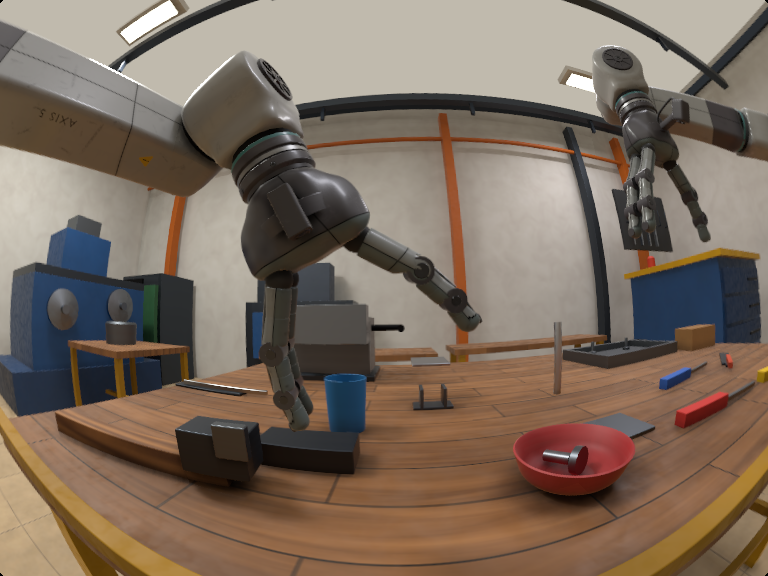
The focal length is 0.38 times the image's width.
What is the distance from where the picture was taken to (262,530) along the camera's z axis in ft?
0.601

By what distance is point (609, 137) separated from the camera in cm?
444.4

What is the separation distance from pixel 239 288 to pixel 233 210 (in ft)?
4.878

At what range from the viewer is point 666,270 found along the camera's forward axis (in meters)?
2.203

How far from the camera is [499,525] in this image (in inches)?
7.41

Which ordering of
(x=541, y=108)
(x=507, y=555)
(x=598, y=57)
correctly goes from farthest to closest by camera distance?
(x=541, y=108)
(x=598, y=57)
(x=507, y=555)

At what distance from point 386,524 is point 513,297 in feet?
14.724

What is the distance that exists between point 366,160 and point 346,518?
16.559ft

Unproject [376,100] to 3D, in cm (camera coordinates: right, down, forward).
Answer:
(-11.8, -296.2, 388.8)

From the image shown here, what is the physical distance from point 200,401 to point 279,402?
1.904 ft

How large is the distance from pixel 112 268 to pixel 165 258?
4.597 ft

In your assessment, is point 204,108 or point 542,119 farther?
point 542,119

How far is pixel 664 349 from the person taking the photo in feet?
2.357

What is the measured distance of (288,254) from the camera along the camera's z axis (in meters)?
0.171

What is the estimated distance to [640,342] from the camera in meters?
0.940

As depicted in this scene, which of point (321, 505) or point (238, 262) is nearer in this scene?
point (321, 505)

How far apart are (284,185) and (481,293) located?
4388 mm

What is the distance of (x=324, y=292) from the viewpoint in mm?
3945

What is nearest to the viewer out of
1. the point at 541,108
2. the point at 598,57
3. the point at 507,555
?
the point at 507,555

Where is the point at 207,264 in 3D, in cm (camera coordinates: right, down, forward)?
(-324.8, -43.2, 460.8)

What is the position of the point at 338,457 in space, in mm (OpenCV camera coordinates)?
(-57, 214, 317)

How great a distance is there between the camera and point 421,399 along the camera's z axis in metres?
0.593

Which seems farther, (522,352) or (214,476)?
(522,352)
